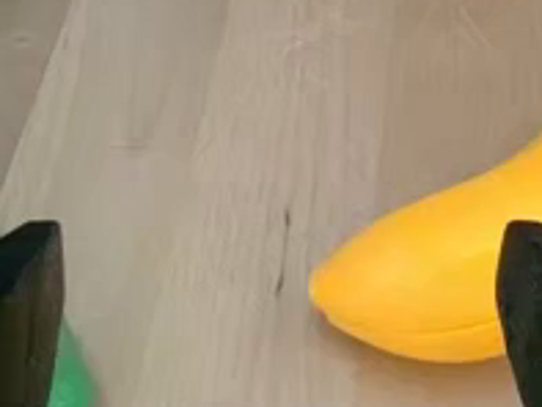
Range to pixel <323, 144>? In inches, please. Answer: Approximately 8.7 in
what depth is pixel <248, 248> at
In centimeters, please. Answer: Approximately 20.9 cm
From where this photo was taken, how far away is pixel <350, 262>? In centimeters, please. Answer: Approximately 18.3 cm
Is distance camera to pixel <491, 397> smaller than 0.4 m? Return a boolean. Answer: True
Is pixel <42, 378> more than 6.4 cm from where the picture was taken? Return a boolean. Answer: True
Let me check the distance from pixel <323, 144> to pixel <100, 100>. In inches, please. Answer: Approximately 2.4 in
